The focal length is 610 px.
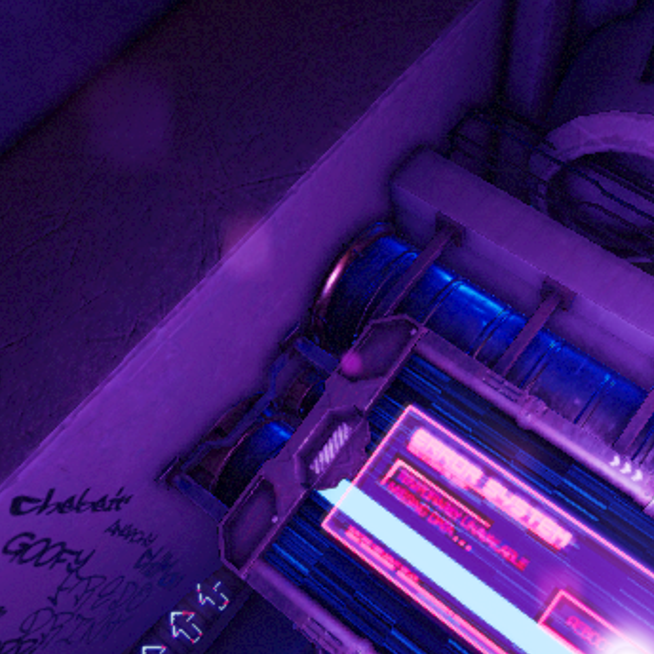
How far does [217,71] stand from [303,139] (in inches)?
54.0

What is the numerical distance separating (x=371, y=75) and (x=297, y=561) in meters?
5.11

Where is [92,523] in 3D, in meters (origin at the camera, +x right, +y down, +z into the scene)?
(-2.46, 2.13, 6.60)

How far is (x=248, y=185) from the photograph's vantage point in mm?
6492

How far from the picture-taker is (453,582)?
5.33m

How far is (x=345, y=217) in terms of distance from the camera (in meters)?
7.42

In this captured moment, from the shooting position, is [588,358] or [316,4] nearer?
[588,358]

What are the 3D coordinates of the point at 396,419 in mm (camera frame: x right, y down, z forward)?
(717, 951, 6043)

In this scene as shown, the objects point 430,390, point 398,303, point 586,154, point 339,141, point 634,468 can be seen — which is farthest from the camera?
point 586,154

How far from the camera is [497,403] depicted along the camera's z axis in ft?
18.8

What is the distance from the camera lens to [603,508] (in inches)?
204

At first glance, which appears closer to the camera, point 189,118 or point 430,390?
point 430,390

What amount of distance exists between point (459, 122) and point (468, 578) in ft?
18.7

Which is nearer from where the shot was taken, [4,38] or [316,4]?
[4,38]

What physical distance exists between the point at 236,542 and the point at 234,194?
3434mm

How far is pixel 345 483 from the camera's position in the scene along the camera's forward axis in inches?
234

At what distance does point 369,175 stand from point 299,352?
7.32ft

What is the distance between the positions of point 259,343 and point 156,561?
3437mm

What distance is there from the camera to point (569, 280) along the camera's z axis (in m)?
6.67

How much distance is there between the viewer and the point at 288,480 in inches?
234

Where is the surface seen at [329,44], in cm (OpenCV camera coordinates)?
(10, -296, 725)

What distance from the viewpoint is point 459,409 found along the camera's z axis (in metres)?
5.90

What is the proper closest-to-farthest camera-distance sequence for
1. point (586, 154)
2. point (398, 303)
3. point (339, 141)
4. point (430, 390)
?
point (430, 390)
point (339, 141)
point (398, 303)
point (586, 154)
